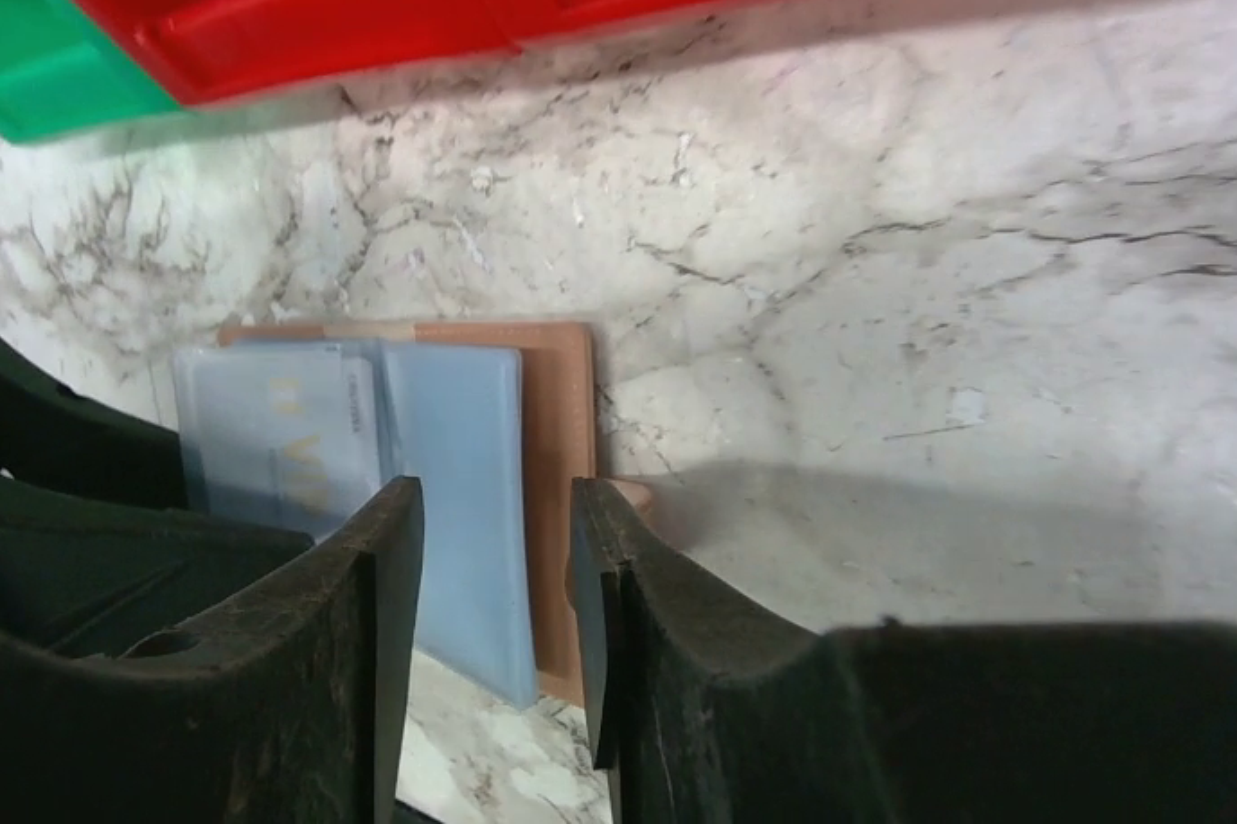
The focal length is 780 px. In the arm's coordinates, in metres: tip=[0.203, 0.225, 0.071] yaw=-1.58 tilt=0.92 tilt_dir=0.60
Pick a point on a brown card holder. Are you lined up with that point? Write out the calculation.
Brown card holder: pixel (552, 346)
Going straight down, the gripper lands at: (645, 439)
Offset right in the image: about -0.023 m
Offset up in the image: about 0.023 m
Image right, in the arm's axes = (cos(yaw), sin(yaw)) = (cos(-1.58), sin(-1.58)) = (-0.009, -1.000)
Image up, in the arm's axes = (-sin(yaw), cos(yaw)) = (1.000, -0.009)
Move = offset right * image right + offset up * image up = -0.023 * (-0.009, -1.000) + 0.023 * (1.000, -0.009) = (0.023, 0.023) m
Goal = tip + move = (0.203, 0.225) + (0.023, 0.023) = (0.226, 0.248) m
Distance to move = sqrt(0.023^2 + 0.023^2) = 0.033 m
Lined up (within 0.02 m)? 0.033 >= 0.02, so no
